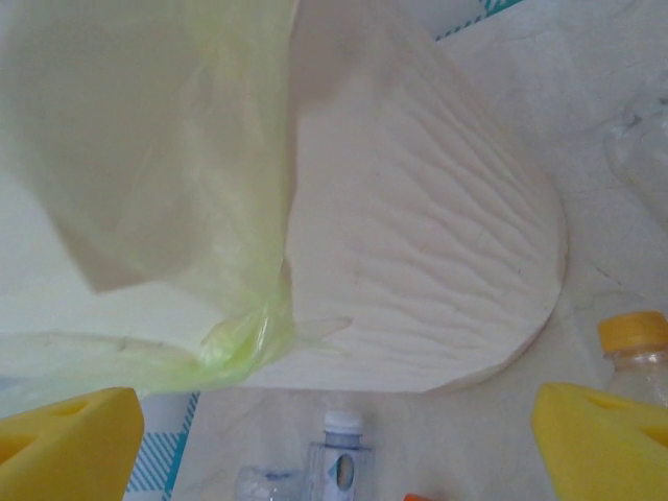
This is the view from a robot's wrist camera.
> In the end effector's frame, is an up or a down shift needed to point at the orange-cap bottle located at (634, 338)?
Down
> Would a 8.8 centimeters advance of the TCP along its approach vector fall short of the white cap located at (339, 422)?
Yes
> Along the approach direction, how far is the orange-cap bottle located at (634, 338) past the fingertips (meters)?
~0.093 meters
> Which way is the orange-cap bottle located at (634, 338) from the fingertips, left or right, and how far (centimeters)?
Right by 14.7 centimeters
